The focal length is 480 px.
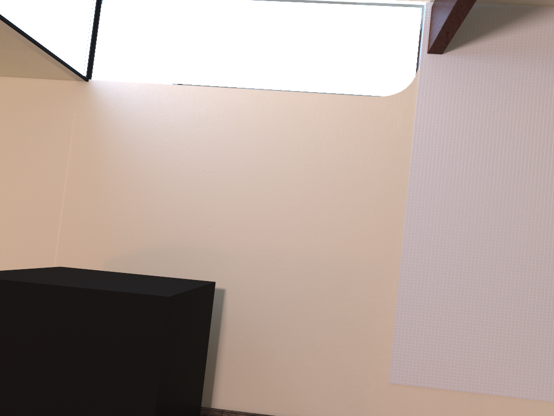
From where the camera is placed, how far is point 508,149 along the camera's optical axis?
9.08 feet

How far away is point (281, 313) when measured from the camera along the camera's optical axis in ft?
9.30

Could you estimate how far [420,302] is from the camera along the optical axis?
2.76 meters

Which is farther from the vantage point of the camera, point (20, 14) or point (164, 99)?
point (164, 99)

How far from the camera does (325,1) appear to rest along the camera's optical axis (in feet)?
9.80

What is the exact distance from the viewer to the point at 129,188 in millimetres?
2950

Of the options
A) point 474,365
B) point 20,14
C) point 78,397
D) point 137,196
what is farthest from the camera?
point 137,196

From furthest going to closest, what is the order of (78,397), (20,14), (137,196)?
1. (137,196)
2. (20,14)
3. (78,397)

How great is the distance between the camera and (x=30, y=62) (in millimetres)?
2767

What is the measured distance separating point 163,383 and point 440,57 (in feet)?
7.78

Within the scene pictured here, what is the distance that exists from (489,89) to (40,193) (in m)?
2.79

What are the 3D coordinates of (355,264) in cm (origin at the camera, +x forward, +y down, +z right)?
(280, 22, 46)

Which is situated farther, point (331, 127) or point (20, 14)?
point (331, 127)

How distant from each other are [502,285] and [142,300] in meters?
2.02

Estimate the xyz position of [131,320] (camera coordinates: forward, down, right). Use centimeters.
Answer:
(177, 35, -54)

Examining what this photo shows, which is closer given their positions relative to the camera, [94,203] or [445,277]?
[445,277]

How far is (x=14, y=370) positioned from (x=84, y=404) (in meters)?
0.30

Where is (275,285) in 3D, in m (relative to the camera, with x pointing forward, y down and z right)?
(2.84, 0.35, -0.01)

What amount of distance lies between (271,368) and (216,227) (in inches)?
35.5

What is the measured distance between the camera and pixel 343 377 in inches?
110

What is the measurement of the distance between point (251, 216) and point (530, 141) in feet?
5.50

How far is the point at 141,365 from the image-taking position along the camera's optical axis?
176cm

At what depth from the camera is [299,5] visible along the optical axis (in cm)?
303
